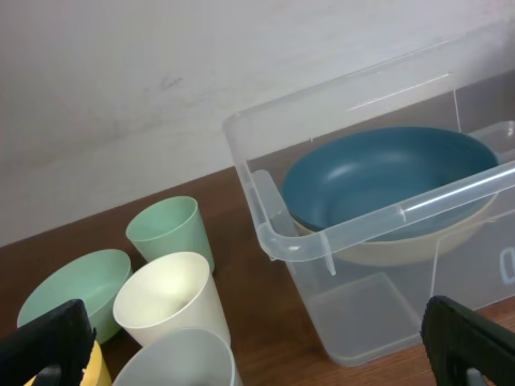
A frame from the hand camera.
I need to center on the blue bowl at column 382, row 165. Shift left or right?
right
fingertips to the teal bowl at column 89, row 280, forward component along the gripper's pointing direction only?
around 255 mm
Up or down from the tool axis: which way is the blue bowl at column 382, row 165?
down
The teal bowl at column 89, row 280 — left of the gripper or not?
yes
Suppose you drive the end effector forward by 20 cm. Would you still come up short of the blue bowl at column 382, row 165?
yes
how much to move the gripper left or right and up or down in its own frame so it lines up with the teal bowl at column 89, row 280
left: 205 mm and down: 203 mm
